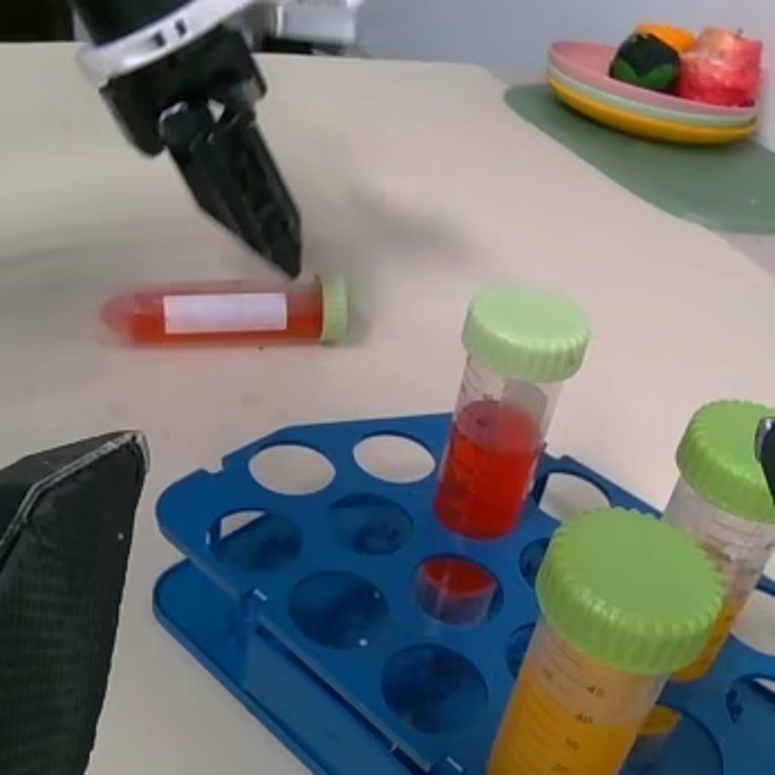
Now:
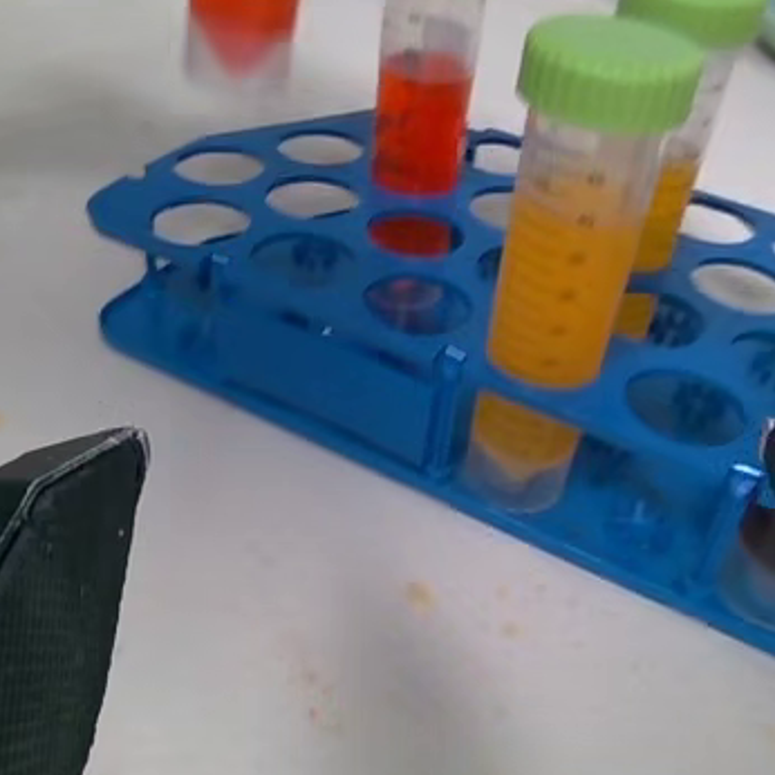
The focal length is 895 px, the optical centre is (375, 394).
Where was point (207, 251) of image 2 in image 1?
[251, 583]
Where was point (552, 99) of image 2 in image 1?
[560, 615]
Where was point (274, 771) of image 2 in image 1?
out of view
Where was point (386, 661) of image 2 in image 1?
out of view
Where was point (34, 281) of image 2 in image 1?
hidden
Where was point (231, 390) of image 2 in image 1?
[254, 702]
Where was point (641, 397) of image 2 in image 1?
out of view
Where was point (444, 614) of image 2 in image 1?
out of view
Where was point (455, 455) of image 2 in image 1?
out of view
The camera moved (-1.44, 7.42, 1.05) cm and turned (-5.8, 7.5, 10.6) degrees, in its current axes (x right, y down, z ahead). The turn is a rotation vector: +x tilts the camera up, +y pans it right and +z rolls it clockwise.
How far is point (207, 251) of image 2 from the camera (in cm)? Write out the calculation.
In image 1: (251, 583)
Lens distortion: small
Without the rotation = (251, 583) rotated by (5.8, -7.5, -10.6) degrees = (162, 524)
Parallax in y = 524 − 251 = 273 px
Pixels from centre = 524 − 394 = 130 px
Depth = (focal length × move down − pixels from centre × move ahead) / parallax = (895 × 7.42 − 130 × 1.05) / 273 = (6640.9 − 136.5) / 273 = 6504.4 / 273 = 23.8 cm
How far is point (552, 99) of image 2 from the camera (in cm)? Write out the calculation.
In image 1: (560, 615)
Lens distortion: small
Without the rotation = (560, 615) rotated by (5.8, -7.5, -10.6) degrees = (466, 492)
Parallax in y = 492 − 99 = 393 px
Pixels from centre = 492 − 394 = 98 px
Depth = (focal length × move down − pixels from centre × move ahead) / parallax = (895 × 7.42 − 98 × 1.05) / 393 = (6640.9 − 102.9) / 393 = 6538 / 393 = 16.6 cm
